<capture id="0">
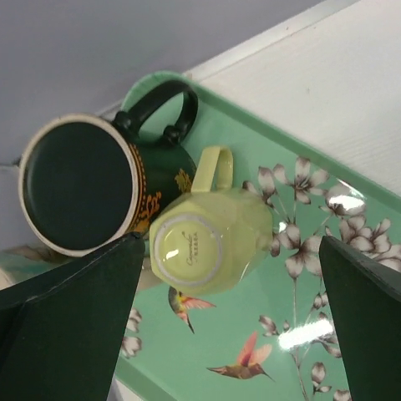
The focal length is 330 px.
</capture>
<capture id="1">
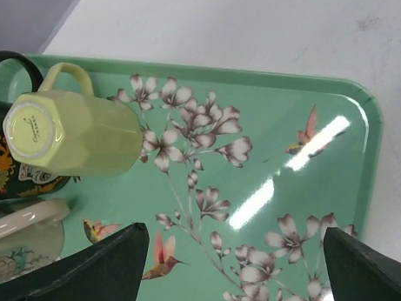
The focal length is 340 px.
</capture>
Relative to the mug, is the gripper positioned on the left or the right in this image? right
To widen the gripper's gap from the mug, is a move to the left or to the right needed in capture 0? right
